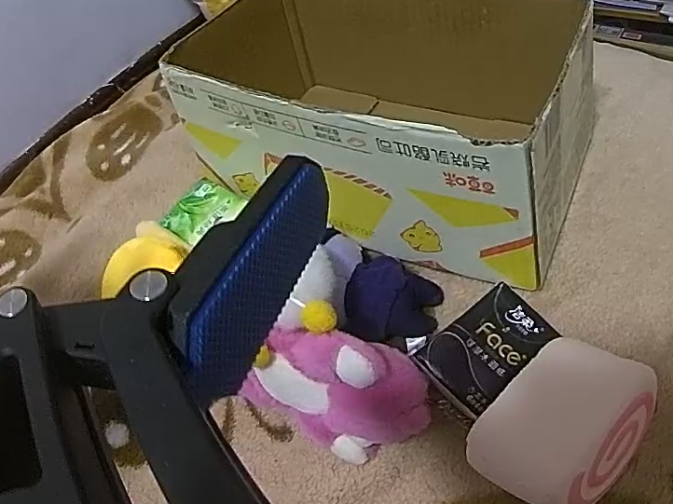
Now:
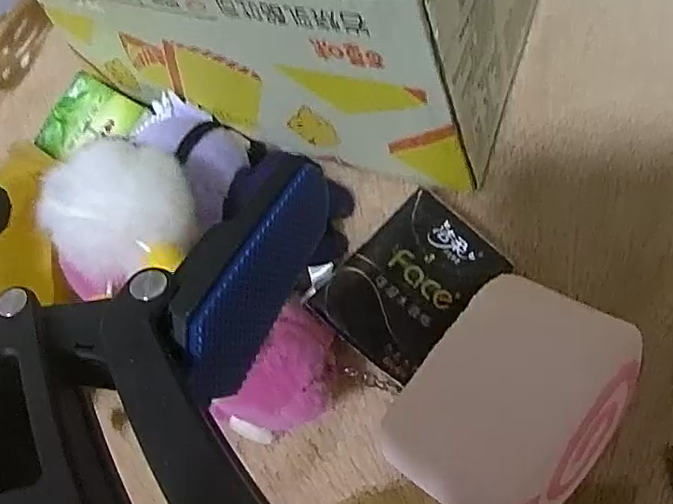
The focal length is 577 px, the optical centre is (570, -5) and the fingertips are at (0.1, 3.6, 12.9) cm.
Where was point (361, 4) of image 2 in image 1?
[488, 151]
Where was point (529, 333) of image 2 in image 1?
[574, 369]
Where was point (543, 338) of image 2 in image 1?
[588, 372]
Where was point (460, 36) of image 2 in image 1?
[544, 177]
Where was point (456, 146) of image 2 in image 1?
[531, 252]
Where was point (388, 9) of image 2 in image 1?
[506, 156]
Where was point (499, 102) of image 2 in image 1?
[557, 228]
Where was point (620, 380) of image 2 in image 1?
[640, 403]
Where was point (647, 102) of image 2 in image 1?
[664, 234]
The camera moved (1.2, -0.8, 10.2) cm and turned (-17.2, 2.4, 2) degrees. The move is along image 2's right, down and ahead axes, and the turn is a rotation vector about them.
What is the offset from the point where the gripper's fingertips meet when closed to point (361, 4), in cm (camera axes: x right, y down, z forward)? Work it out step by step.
Same point in image 1: (488, 151)
Lens distortion: small
Corrected for the turn = (488, 151) rotated by (17.2, -2.4, -2) degrees = (469, -22)
Parallax in x = 469 − 361 = 108 px
Pixels from centre = 469 − 570 = -101 px
Depth = (focal length × move right − pixels from centre × move ahead) ÷ parallax = (577 × 1.2 − (-101) × 10.2) ÷ 108 = (692.4 − (-1030.2)) ÷ 108 = 1722.6 ÷ 108 = 15.9 cm
Right of the camera ≈ -6.1 cm
Down from the camera ≈ 0.3 cm
Offset = (right, down, depth) − fingertips = (-6.1, 0.3, 15.9) − (0.1, 3.6, 12.9) = (-6.2, -3.3, 3.0) cm
Would the fingertips close on that exact spot? no
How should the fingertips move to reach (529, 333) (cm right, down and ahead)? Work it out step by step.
Same point in image 1: (574, 369)
Lens distortion: too large to triangulate
Depth by eye ≈ 15.1 cm
Right of the camera ≈ -1.2 cm
Down from the camera ≈ 10.1 cm
Offset = (right, down, depth) − fingertips = (-1.2, 10.1, 15.1) − (0.1, 3.6, 12.9) = (-1.3, 6.5, 2.2) cm
Would the fingertips close on that exact spot? no
